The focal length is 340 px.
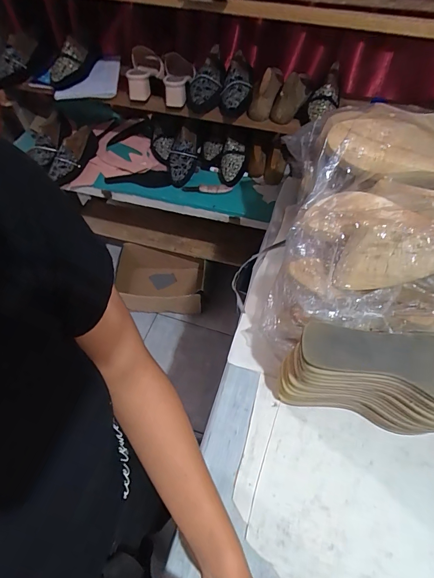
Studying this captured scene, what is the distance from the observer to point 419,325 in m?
0.459

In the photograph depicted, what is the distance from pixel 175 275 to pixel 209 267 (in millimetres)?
210

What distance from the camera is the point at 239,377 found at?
564 millimetres

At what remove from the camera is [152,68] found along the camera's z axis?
3.351 ft

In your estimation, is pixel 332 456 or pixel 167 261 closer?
pixel 332 456

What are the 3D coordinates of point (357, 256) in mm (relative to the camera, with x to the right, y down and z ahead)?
(177, -41, 432)

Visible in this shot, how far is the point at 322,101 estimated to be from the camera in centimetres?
87.8

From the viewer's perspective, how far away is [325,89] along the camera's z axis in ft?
2.844

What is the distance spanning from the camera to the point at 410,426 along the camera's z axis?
1.526ft

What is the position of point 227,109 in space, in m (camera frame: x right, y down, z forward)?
(0.028, -0.461, 0.879)

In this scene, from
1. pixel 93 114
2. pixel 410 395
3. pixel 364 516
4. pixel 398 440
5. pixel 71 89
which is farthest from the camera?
pixel 93 114

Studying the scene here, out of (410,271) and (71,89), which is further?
(71,89)

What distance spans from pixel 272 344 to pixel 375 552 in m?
0.300

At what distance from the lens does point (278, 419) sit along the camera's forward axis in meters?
0.529

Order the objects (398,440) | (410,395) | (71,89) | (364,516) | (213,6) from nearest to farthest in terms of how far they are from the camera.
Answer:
(410,395) → (364,516) → (398,440) → (213,6) → (71,89)

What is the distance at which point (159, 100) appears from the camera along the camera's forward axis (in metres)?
0.957

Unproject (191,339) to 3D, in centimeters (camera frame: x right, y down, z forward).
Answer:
(-11.0, 22.0, 148.3)

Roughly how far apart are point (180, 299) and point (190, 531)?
111.1 cm

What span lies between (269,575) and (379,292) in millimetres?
376

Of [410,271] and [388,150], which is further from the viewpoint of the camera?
[388,150]

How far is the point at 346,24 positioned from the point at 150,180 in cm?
63.0

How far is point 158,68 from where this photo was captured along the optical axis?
1.006 metres

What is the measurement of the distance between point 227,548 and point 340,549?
0.210 metres
